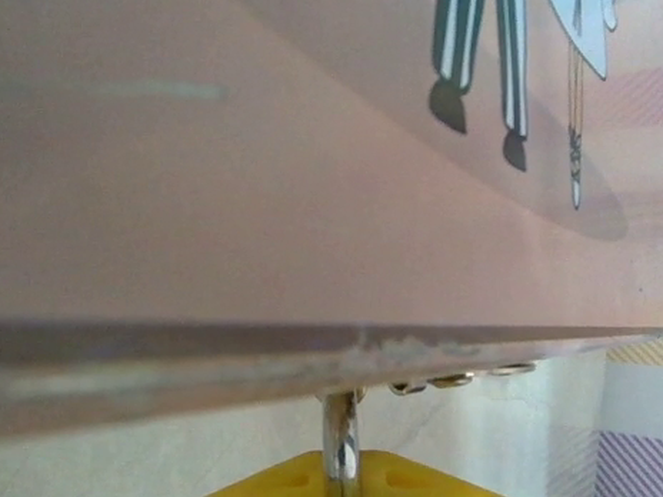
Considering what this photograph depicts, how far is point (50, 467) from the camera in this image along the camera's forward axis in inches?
4.19

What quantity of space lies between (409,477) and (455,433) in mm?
205

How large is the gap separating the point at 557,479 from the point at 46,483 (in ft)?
1.43

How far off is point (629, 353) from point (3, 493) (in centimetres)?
73.8

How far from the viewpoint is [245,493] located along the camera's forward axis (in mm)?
73

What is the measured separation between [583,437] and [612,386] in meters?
0.18

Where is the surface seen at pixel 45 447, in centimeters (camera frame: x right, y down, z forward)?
(-5.4, 3.8, 10.5)

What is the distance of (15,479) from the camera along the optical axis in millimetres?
101

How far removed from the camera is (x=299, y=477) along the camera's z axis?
0.254 feet

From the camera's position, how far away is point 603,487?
2.079ft

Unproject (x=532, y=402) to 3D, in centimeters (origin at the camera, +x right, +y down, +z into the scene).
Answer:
(14.0, 10.7, 38.2)

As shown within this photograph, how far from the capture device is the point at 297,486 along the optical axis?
0.07 metres

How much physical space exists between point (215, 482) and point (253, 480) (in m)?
0.07

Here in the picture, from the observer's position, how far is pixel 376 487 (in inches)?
2.87

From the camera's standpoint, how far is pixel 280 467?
3.14 inches

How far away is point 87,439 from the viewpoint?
11.3 centimetres

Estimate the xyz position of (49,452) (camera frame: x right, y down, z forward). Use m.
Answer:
(-0.054, 0.039, 0.106)
